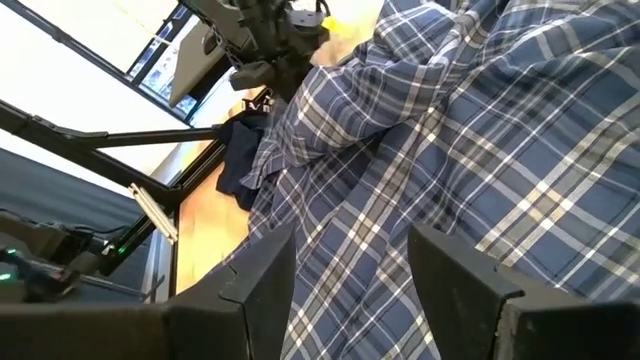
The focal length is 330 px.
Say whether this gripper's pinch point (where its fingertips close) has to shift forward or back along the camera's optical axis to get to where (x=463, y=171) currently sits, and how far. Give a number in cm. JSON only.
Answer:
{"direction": "forward", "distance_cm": 12.8}

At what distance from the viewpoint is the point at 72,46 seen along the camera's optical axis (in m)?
2.49

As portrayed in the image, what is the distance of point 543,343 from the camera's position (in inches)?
1.95

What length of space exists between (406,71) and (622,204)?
169 mm

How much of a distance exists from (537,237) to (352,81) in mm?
194

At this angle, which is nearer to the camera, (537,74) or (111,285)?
(537,74)

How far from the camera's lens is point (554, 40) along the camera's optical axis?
231 mm

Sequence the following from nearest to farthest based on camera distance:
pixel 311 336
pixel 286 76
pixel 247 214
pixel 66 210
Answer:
pixel 311 336 < pixel 286 76 < pixel 247 214 < pixel 66 210

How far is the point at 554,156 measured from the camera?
21.4 centimetres

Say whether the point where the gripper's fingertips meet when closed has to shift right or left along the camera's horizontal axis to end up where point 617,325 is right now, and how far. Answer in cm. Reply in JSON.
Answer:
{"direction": "right", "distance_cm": 2.4}

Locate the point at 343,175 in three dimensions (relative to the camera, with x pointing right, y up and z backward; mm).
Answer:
(20, 6, -334)

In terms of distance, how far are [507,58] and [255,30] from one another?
30.1cm

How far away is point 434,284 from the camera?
0.09 metres

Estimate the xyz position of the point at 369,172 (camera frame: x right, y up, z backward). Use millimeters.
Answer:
(41, 8, -297)

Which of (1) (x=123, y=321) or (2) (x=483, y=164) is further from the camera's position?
(2) (x=483, y=164)

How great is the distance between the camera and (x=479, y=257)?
77mm

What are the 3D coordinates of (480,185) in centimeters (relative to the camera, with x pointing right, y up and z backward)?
(11.0, -0.3, -22.7)

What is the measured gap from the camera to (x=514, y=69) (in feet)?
0.77

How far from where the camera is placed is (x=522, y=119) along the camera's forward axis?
0.23 meters

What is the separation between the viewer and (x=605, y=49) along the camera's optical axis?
0.22 m

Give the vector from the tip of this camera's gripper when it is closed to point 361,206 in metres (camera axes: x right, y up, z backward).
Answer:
(0.023, -0.004, -0.185)

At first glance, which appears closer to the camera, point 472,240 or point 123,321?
point 123,321

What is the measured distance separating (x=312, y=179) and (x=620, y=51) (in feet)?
0.87

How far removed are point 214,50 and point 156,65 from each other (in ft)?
7.30

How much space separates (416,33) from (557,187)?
0.582 feet

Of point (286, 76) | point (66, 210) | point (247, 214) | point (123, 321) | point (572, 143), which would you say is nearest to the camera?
point (123, 321)

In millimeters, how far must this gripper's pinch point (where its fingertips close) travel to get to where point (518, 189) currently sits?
160
